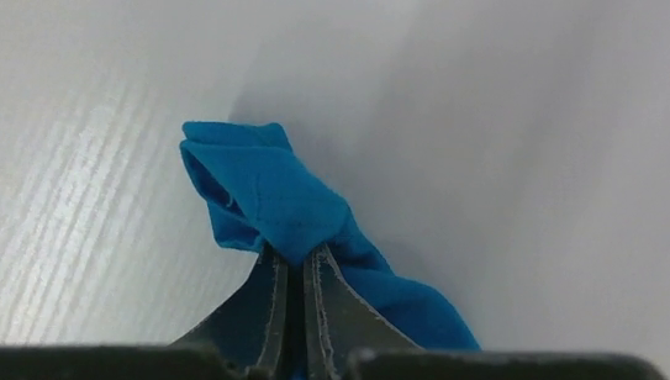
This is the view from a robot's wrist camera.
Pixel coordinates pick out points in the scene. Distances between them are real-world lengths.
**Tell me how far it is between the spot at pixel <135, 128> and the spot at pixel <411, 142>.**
about 8.4cm

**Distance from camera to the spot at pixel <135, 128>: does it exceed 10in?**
no

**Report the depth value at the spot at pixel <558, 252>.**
about 17.6cm

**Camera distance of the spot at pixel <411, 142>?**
about 16.7cm

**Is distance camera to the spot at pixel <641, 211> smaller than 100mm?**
no

